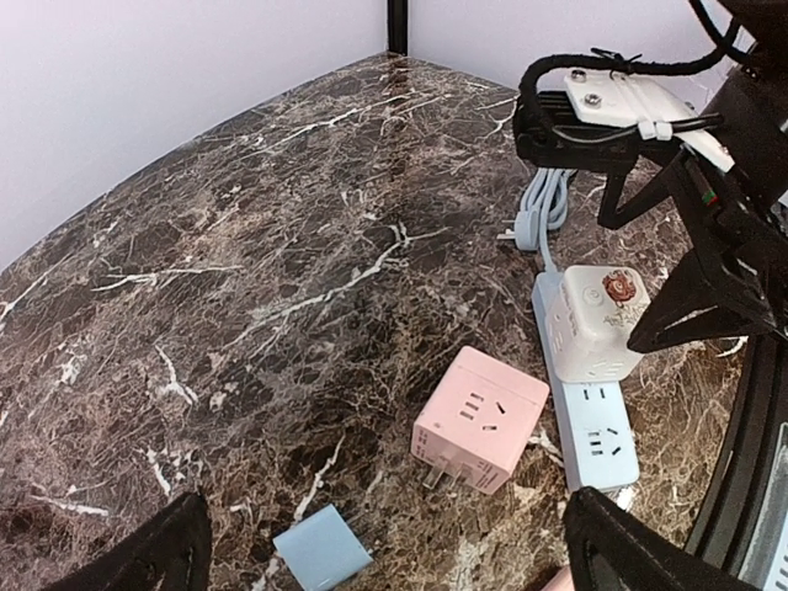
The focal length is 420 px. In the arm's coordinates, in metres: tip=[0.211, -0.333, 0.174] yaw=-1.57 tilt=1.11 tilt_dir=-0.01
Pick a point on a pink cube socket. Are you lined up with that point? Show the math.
Pink cube socket: pixel (474, 425)
Where the gripper would land if it went straight down: (391, 563)
Offset right in the image ~ 0.045 m
Offset up in the image ~ 0.067 m
Image right, in the arm's axes = (cos(yaw), sin(yaw)) = (cos(-1.57), sin(-1.57)) = (0.001, -1.000)
Image up, in the arm's axes = (-sin(yaw), cos(yaw)) = (1.000, 0.001)
Move = offset right * image right + offset up * image up = 0.045 * (0.001, -1.000) + 0.067 * (1.000, 0.001) = (0.067, -0.045) m
Target = tip + move = (0.211, -0.333) + (0.067, -0.045) = (0.278, -0.378) m
Length of the move = sqrt(0.067**2 + (-0.045)**2) = 0.081 m
Lined up (within 0.02 m)? 0.081 >= 0.02, so no
